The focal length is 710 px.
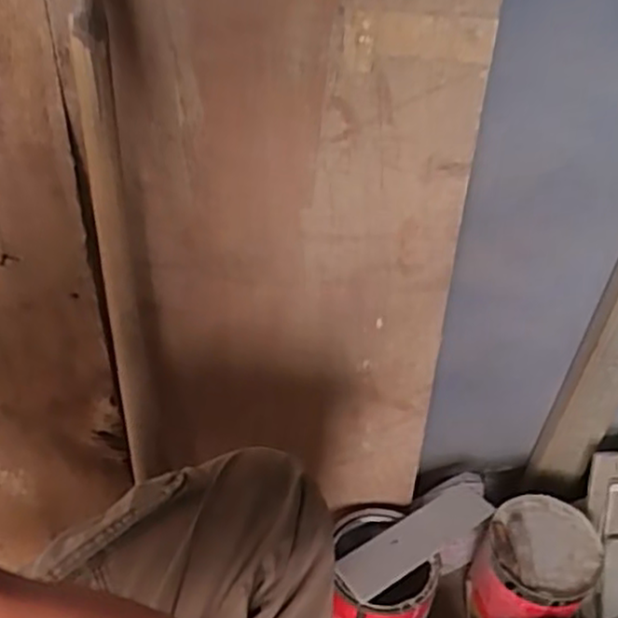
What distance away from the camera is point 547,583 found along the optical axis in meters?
0.883

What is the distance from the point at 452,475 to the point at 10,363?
2.212 feet

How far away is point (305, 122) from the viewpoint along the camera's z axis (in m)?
0.665

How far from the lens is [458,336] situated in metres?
0.954

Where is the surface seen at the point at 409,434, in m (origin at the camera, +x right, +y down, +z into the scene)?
(0.130, 0.163, 0.910)

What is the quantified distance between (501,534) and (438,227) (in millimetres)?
447

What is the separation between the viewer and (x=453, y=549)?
3.452 ft

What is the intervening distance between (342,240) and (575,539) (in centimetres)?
52.8

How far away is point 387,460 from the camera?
3.059 ft

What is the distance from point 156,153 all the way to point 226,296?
174 millimetres

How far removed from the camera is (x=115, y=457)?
82.4 cm

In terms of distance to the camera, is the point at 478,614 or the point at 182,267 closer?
the point at 182,267

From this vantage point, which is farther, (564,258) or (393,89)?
(564,258)

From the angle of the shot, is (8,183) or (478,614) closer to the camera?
(8,183)

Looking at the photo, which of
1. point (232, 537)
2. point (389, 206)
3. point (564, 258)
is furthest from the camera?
point (564, 258)

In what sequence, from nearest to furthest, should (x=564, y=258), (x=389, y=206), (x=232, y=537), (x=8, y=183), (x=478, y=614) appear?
(x=232, y=537)
(x=8, y=183)
(x=389, y=206)
(x=564, y=258)
(x=478, y=614)

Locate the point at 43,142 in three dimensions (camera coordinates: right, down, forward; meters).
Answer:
(-0.234, -0.146, 0.649)

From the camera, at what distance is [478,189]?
807 mm

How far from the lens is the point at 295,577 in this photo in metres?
0.512

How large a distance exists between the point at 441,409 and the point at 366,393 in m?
0.220

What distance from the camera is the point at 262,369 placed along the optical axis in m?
0.841

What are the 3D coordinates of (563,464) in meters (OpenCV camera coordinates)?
(0.378, 0.231, 1.034)

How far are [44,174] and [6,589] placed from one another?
458mm
